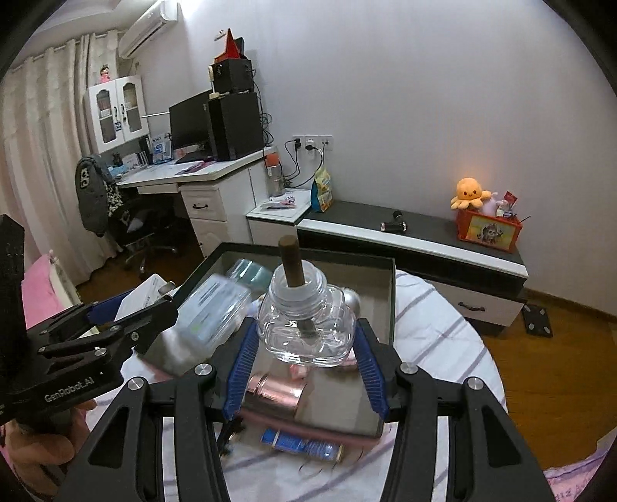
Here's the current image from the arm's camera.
Q1. distance from camera to the box located at (392, 294)?
A1. approximately 276 mm

Q2. Depth estimate for the striped sheet located at (435, 332), please.
A2. approximately 264 mm

Q3. depth from camera for the bottle located at (306, 328)
A3. approximately 106 mm

Q4. What's the distance from my viewpoint to the point at (405, 233)?
A4. approximately 1021 mm

Q5. Work out how far the striped sheet located at (435, 332) is from the bottle located at (306, 328).
A5. approximately 239 mm

Q6. Which one is closer to the lens, the point at (171, 178) or the blue tin located at (302, 448), in this image?
A6. the blue tin located at (302, 448)

